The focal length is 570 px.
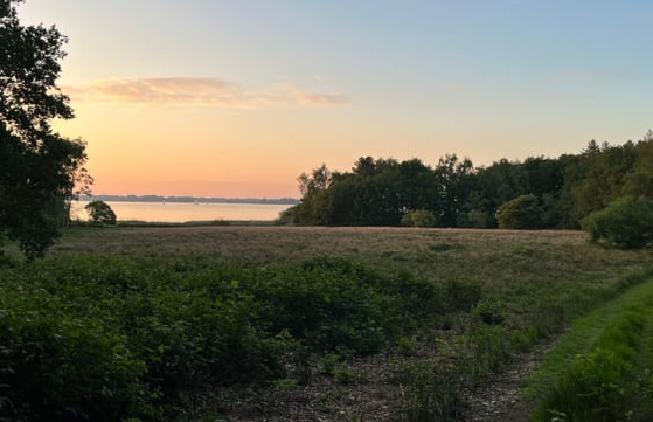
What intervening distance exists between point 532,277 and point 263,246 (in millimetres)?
25038

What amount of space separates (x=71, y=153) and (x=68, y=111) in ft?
9.44

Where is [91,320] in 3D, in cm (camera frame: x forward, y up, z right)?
(763, -149, -318)

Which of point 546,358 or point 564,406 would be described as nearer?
point 564,406

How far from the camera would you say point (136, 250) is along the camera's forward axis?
44119mm

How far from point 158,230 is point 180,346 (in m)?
67.3

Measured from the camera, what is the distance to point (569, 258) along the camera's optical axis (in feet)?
133

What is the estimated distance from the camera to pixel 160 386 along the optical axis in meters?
8.65

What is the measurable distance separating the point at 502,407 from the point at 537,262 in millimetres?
30236

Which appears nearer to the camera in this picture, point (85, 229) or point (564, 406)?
point (564, 406)

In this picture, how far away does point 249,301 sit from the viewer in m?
12.9

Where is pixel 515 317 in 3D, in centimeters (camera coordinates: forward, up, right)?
(1797, -332, 587)

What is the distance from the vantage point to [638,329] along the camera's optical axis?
48.8 ft

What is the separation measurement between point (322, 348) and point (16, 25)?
60.7 feet

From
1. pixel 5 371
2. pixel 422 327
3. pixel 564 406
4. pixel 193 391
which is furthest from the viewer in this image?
pixel 422 327

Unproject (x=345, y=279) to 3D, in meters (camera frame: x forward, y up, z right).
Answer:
(17.46, -2.11, 0.56)

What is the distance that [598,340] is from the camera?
1320 centimetres

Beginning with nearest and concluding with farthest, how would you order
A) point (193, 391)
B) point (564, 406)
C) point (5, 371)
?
point (5, 371) < point (564, 406) < point (193, 391)

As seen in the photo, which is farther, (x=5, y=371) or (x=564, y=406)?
(x=564, y=406)

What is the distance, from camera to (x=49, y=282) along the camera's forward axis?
12.3 meters

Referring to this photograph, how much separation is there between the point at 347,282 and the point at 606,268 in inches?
975

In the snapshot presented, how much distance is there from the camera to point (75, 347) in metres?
6.68

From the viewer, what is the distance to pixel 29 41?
72.5 ft
